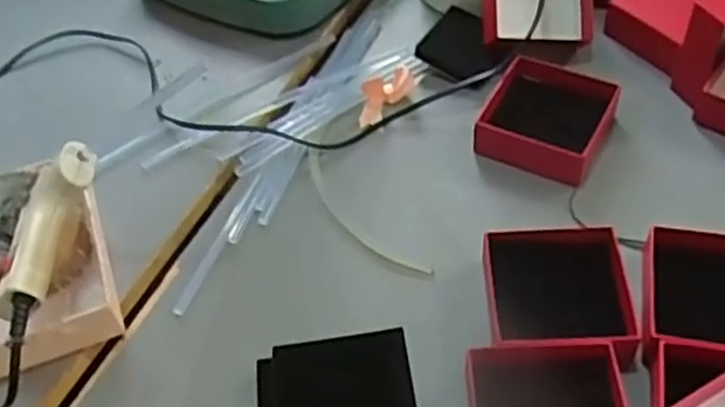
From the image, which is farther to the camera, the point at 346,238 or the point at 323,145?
the point at 323,145

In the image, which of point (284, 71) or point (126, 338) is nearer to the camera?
point (126, 338)

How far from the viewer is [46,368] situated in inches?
20.13

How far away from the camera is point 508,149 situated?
23.26 inches

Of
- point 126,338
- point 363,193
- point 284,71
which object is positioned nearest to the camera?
point 126,338

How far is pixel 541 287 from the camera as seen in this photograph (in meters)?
0.520

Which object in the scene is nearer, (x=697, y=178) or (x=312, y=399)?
(x=312, y=399)

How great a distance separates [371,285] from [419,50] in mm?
237

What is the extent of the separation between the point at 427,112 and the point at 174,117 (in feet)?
0.710

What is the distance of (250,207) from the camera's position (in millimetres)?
601

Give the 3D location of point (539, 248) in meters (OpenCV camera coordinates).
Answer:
(0.120, 0.030, 0.522)

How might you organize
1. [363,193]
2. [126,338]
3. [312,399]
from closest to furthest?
1. [312,399]
2. [126,338]
3. [363,193]

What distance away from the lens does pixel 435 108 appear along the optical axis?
2.175 feet

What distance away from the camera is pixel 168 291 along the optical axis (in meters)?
0.563

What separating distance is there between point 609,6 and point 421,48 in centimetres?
17.0

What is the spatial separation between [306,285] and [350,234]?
53mm

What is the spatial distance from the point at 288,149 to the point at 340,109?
0.065 metres

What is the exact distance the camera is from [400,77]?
669 mm

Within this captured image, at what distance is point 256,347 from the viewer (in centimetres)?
52.6

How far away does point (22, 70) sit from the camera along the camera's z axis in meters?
0.720

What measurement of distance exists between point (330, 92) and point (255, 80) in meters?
0.070

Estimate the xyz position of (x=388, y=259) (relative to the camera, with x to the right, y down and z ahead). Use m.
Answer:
(0.019, 0.040, 0.563)

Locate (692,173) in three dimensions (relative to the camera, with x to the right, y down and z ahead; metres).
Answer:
(0.251, -0.023, 0.587)
